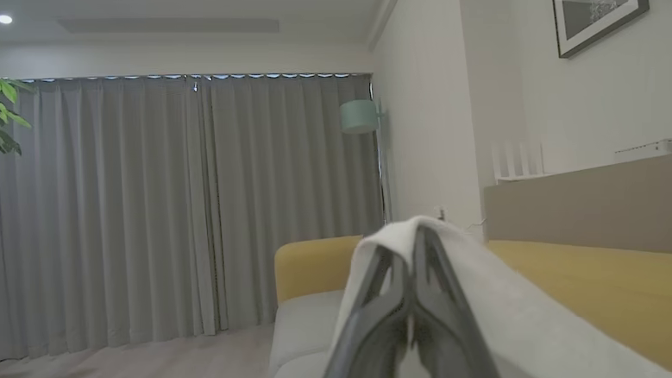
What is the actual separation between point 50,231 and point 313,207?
6.538 ft

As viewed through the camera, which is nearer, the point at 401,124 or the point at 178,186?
the point at 401,124

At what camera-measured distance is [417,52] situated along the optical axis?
255.6 cm

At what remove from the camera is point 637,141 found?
48.42 inches

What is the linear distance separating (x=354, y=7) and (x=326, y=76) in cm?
73.6

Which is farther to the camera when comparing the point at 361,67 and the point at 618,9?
the point at 361,67

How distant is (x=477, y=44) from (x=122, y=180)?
295.4 centimetres

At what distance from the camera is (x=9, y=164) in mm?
3552

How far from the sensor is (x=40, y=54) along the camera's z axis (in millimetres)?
3644

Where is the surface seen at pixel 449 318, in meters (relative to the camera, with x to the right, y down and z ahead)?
(0.020, 0.024, 0.073)

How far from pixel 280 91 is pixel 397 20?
1288mm

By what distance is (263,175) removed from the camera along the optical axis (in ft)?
12.260

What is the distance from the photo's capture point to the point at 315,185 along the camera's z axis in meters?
3.770

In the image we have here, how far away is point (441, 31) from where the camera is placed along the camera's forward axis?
2.152 metres

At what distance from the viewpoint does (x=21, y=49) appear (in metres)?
3.634

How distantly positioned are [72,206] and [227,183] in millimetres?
1152

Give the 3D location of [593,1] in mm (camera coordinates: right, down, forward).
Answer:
(894, -662, 1355)

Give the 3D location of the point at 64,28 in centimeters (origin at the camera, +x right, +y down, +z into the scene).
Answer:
(-203.5, -121.0, 352.1)

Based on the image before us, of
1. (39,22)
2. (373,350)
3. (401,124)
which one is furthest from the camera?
(39,22)

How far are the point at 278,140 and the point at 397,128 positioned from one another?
1.115 metres

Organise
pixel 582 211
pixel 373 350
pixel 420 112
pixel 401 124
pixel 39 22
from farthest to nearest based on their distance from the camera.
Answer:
pixel 39 22 → pixel 401 124 → pixel 420 112 → pixel 582 211 → pixel 373 350

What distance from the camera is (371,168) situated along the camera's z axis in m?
3.828

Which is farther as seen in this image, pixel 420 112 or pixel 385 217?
pixel 385 217
